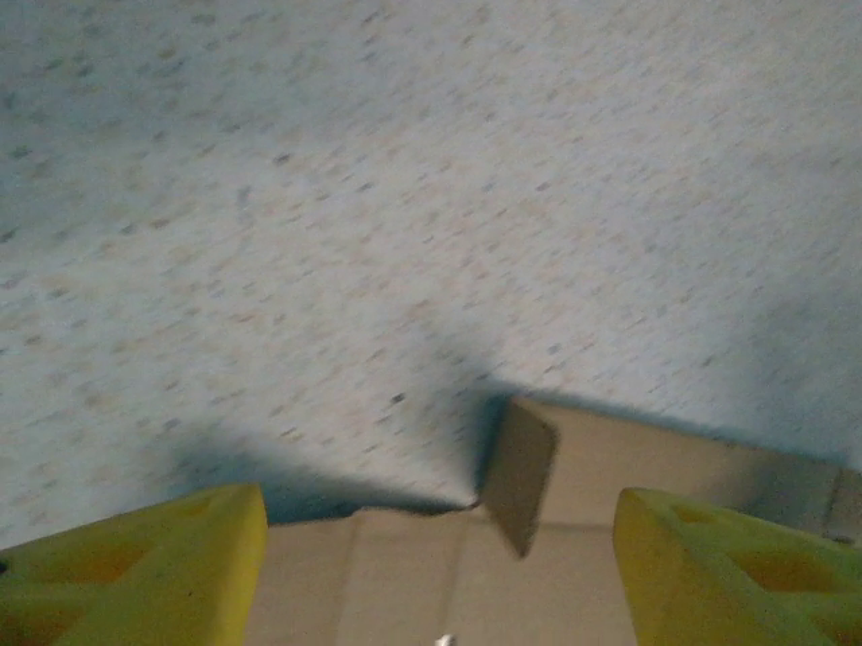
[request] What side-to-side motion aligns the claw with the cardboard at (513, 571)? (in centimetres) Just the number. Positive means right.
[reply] 3.2
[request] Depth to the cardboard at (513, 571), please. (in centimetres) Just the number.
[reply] 22.1
